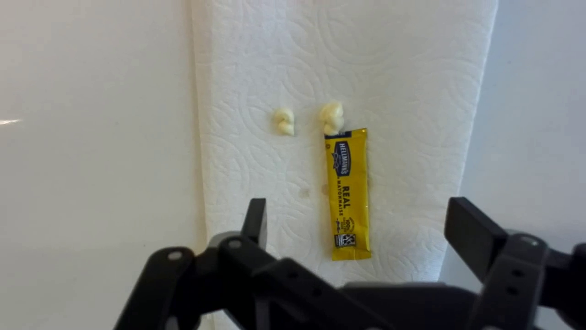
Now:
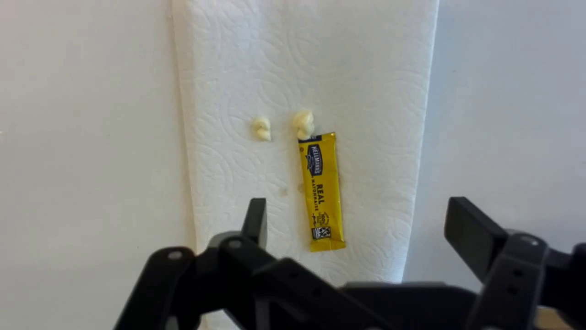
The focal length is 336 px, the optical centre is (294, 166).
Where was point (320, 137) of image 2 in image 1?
[350, 133]
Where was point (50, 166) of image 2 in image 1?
[53, 154]
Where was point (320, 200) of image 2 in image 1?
[346, 203]
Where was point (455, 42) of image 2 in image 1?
[513, 29]
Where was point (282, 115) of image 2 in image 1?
[308, 107]
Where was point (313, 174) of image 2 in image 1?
[339, 174]
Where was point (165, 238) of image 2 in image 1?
[174, 237]
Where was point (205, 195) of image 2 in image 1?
[218, 193]
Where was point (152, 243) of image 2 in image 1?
[159, 243]
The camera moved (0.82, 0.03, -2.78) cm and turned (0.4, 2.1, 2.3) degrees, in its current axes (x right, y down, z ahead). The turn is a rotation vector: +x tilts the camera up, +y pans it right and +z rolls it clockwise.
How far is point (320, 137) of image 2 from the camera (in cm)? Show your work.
Same point in image 1: (350, 133)
Lens distortion: small
Without the rotation = (350, 133) rotated by (-0.4, -2.1, -2.3) degrees = (336, 134)
Parallax in x = 336 - 320 = 16 px
Pixels from centre = 336 - 294 = 42 px
Depth = (focal length * move right - pixels from centre * move ahead) / parallax = (336 * 0.82 - 42 * (-2.78)) / 16 = (275.52 - (-116.76)) / 16 = 392.28 / 16 = 24.5 cm
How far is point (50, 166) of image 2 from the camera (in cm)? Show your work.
Same point in image 1: (53, 154)
Lens distortion: small
Without the rotation = (53, 154) rotated by (-0.4, -2.1, -2.3) degrees = (34, 166)
Parallax in x = 34 - 50 = -16 px
Pixels from centre = 34 - 294 = -260 px
Depth = (focal length * move right - pixels from centre * move ahead) / parallax = (336 * 0.82 - (-260) * (-2.78)) / (-16) = (275.52 - 722.8) / (-16) = -447.28 / (-16) = 28.0 cm
